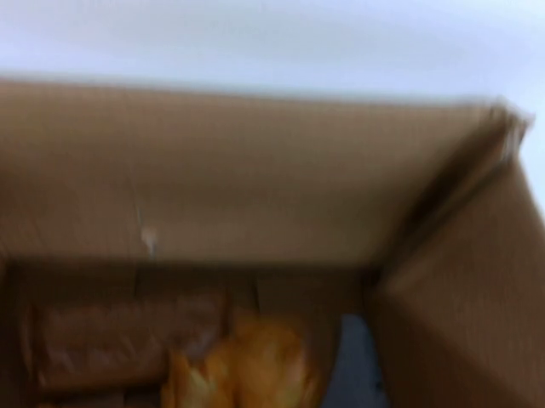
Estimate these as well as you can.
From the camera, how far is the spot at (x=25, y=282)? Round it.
32 cm.
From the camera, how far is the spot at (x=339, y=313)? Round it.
36 cm.
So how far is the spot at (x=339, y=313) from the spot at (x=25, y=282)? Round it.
21 cm.
